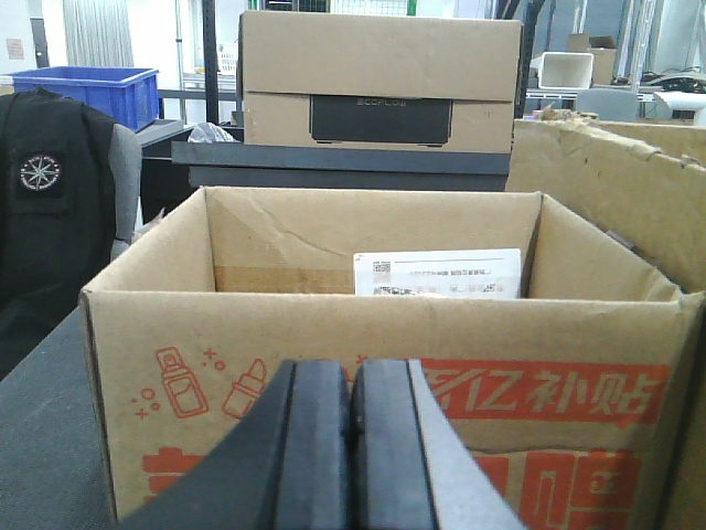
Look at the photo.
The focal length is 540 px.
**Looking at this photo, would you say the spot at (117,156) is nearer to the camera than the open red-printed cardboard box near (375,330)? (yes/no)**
no

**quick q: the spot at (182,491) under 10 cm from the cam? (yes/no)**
yes

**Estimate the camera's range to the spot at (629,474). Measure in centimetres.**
It's about 21.9 cm away.

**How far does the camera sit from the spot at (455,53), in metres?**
It's roughly 0.911 m from the lens.

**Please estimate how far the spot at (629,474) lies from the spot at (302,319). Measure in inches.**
5.8 in

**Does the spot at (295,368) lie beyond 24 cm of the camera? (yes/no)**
no

